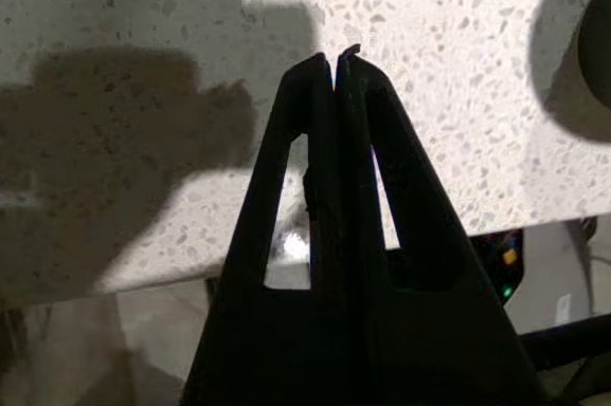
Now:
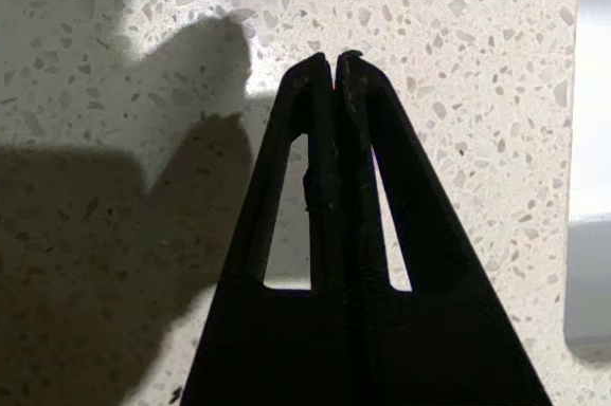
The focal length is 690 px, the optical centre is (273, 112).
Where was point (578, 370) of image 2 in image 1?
out of view
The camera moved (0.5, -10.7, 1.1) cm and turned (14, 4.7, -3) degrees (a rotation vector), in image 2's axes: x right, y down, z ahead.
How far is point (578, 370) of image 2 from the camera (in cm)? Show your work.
Match in image 1: out of view, so can't triangulate
Estimated depth ≈ 23.2 cm
